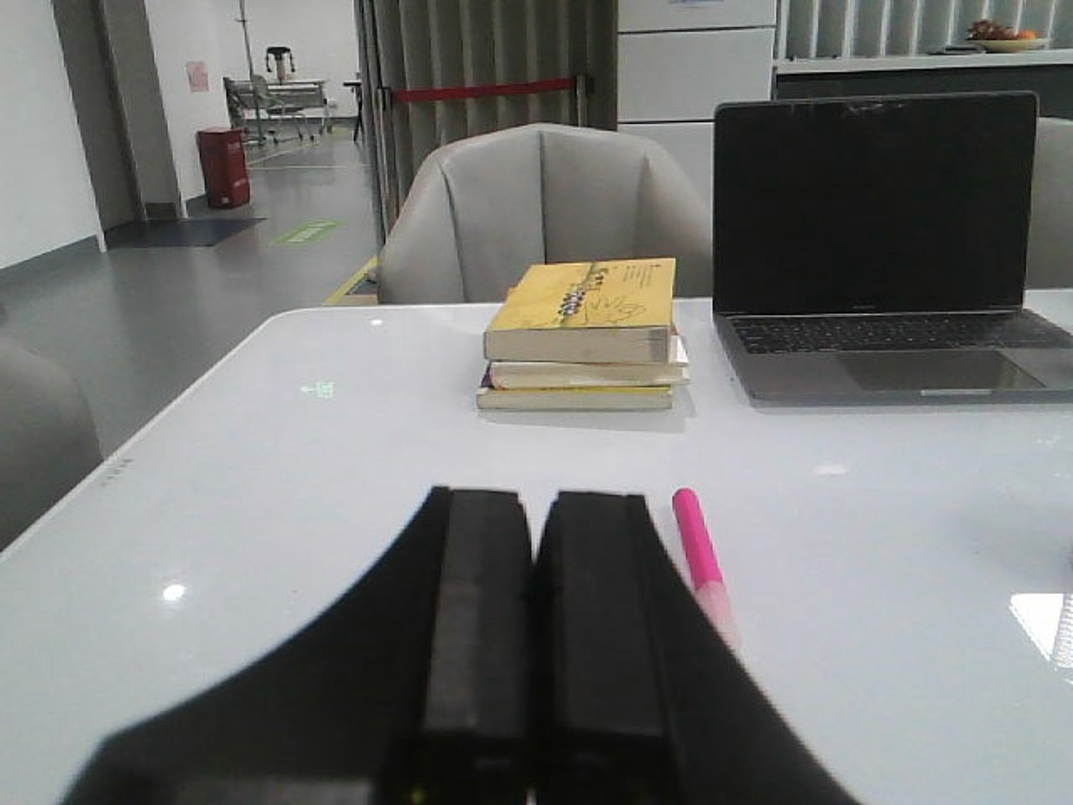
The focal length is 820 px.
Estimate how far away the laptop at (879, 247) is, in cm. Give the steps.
Actual size: about 29.8 cm
Edges: (715, 251), (1027, 245)
Size in pixels = sqrt((1027 - 715)^2 + (251 - 245)^2) = 312 px
Distance from the camera = focal length * actual size / size in pixels = 820 * 29.8 / 312 = 78.3 cm
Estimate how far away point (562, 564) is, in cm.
9.5
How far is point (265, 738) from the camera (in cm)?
6.5
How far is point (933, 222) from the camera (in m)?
0.804
